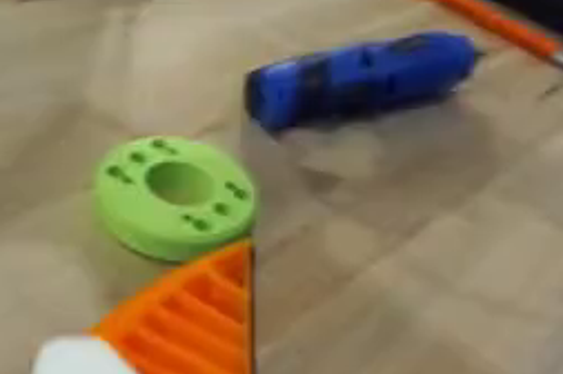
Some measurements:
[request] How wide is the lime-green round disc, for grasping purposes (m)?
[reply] 0.085 metres
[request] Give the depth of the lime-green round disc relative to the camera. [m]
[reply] 0.458 metres
